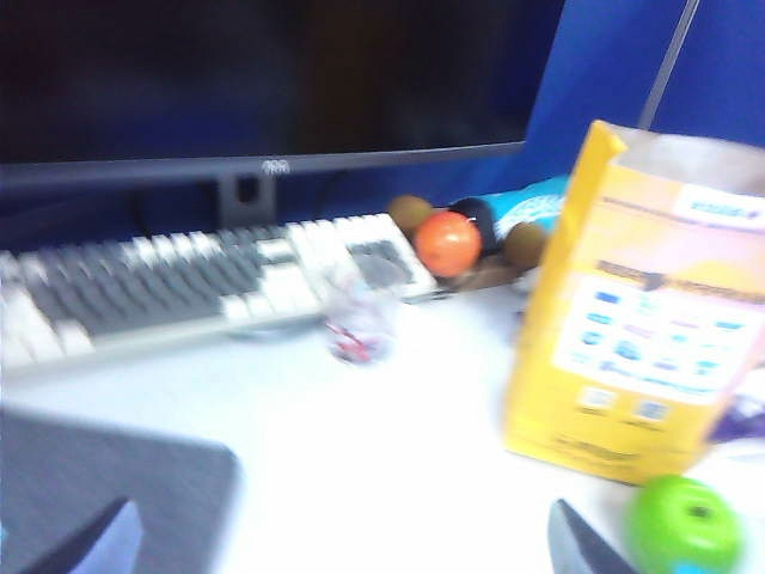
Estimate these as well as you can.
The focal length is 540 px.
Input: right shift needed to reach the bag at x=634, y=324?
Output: yes
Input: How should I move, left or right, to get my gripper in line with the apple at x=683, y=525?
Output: right
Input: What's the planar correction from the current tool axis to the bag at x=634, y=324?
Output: right by 17.6 cm; down by 12.8 cm
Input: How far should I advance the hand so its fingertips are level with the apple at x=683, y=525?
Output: 18.8 cm
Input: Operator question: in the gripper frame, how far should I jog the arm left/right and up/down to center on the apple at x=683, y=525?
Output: right by 20.8 cm; down by 24.7 cm
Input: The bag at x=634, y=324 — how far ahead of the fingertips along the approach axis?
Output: 25.9 cm
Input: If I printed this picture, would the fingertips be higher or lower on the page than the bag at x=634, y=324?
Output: lower
